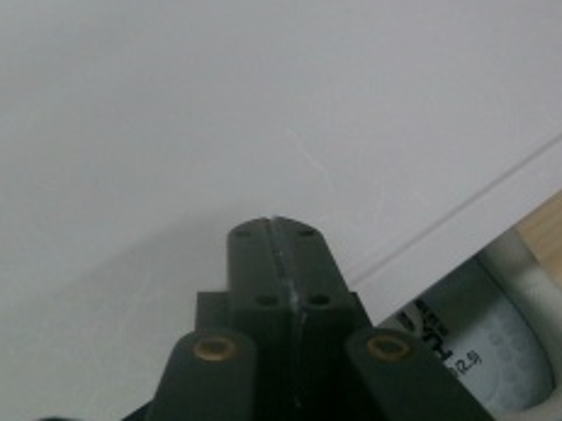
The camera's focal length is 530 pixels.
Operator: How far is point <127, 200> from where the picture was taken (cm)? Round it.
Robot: 12 centimeters
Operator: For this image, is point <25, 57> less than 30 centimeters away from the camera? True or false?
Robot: true
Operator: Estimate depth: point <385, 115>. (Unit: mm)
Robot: 134 millimeters
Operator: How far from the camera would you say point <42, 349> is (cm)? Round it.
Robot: 10 centimeters
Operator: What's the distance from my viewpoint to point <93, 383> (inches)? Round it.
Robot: 4 inches
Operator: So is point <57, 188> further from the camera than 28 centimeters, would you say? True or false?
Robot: false
